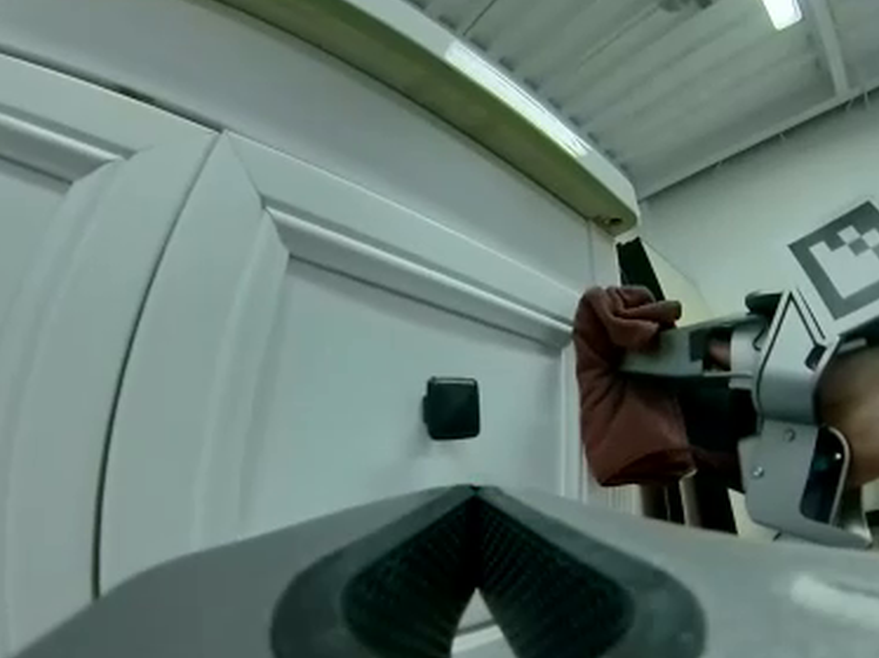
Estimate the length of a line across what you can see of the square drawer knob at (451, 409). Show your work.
True span ≈ 3.1 cm
Edges: (451, 377), (451, 440)
Span in the image = 440 − 377 = 63 px
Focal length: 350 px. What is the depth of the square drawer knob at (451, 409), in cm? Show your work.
Distance from the camera = focal length × true span ÷ span in the image = 350 × 3.1 ÷ 63 = 17.2 cm
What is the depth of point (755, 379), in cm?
13.4
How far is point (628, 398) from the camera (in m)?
0.220
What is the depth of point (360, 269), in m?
0.176
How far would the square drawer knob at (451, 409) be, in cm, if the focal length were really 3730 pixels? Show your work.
Distance from the camera = focal length × true span ÷ span in the image = 3730 × 3.1 ÷ 63 = 183.5 cm
